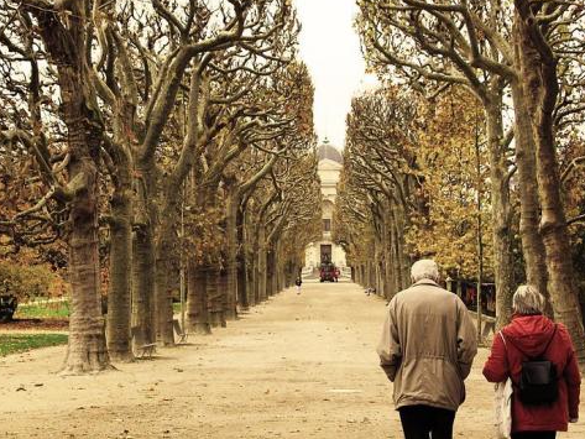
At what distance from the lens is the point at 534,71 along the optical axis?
18846 millimetres

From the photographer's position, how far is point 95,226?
58.5 feet

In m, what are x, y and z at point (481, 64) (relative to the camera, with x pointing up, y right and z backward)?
(3.08, 3.76, -20.06)

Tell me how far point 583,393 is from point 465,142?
16924 millimetres

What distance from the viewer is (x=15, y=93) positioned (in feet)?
65.9

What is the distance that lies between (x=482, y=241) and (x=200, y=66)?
39.7 feet

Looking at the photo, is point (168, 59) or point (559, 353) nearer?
point (559, 353)

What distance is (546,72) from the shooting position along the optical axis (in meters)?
17.5

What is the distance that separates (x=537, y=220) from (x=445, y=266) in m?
14.8

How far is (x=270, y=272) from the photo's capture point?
238ft

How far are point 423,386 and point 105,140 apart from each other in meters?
13.4

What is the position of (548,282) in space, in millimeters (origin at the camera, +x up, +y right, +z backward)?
(-1288, 5236, -20808)

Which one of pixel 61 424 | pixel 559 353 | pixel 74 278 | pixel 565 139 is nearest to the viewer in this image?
pixel 559 353

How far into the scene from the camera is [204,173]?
106 feet

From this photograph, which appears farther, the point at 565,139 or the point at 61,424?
the point at 565,139

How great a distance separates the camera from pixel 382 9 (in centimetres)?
2038

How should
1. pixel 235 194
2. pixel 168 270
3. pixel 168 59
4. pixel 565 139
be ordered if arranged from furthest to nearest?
pixel 235 194 → pixel 565 139 → pixel 168 270 → pixel 168 59

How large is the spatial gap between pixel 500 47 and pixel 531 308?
586 inches

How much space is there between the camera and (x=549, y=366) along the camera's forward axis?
6457mm

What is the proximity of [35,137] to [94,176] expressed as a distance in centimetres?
136

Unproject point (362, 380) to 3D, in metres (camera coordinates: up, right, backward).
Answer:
(-2.78, 1.22, -17.52)

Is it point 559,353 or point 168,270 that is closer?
point 559,353

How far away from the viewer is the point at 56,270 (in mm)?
35526
